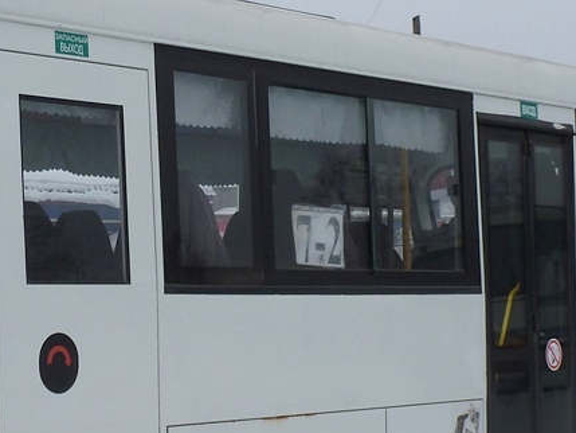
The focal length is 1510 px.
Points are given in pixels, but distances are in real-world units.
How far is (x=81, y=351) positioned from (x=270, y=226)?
1373 mm

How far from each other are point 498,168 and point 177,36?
2.66 metres

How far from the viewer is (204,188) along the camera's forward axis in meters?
6.68

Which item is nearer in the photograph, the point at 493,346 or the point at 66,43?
the point at 66,43

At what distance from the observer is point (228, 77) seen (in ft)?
22.6

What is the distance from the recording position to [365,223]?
761 cm

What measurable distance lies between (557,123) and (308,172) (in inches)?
95.7

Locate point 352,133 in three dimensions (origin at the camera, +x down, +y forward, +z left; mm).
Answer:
(-408, 7582, -317)

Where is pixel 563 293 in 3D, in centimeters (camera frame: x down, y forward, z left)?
(46, 908, -162)

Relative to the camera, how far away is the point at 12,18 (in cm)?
586

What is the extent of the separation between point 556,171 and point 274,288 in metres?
2.80

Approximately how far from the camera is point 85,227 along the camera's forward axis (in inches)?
239

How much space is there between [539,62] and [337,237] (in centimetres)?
238

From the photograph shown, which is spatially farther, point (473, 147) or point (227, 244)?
point (473, 147)

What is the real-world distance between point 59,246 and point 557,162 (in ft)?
13.5

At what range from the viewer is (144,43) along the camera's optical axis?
646 cm

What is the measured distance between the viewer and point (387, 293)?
766 centimetres

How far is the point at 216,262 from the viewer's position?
6.70 metres

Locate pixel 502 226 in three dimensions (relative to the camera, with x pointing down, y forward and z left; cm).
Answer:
(6, 864, -120)

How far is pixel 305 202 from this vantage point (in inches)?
285
